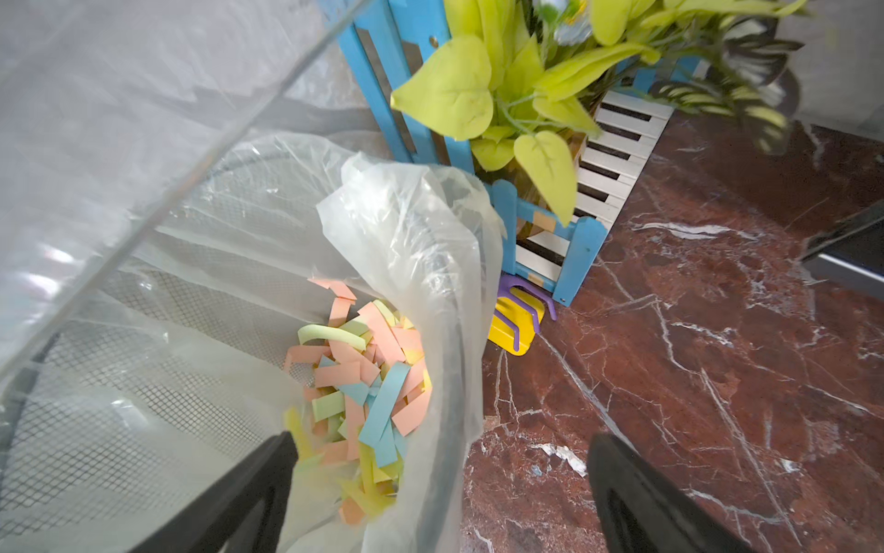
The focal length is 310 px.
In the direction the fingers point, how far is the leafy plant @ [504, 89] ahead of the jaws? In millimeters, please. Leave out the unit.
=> 156
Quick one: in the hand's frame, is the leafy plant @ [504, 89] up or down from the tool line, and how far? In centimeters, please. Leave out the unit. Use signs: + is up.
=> 9.7
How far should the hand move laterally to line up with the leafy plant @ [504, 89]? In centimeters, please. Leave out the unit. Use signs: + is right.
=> 4.0
